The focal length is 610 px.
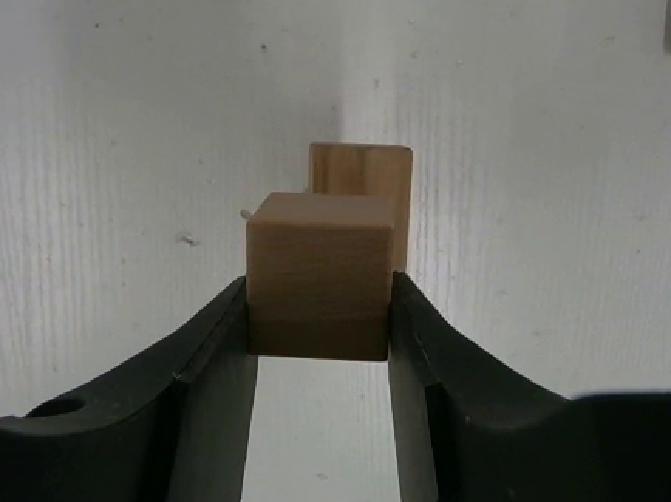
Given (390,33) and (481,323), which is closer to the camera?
(390,33)

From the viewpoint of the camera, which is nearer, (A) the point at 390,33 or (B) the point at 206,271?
(A) the point at 390,33

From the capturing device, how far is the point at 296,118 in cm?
25.5

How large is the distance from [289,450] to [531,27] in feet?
0.715

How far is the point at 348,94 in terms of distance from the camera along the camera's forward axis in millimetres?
254

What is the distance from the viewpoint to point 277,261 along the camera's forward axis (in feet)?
0.429

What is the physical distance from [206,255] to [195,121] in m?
0.058

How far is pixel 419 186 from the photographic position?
0.264 metres

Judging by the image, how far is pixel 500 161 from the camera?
0.264m

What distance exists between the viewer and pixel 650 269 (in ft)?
0.917

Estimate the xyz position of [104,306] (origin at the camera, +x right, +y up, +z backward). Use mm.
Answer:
(-101, -24, -270)

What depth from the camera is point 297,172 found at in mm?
260

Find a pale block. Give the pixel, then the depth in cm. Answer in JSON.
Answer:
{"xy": [320, 251], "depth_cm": 13.0}

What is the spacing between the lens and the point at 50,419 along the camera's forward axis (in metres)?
0.067

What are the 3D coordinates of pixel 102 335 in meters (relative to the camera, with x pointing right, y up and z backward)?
(-0.103, -0.037, -0.273)

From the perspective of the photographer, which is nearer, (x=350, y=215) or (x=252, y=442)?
(x=350, y=215)

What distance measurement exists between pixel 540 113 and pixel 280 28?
0.117m

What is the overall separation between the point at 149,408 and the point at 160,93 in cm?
20.2
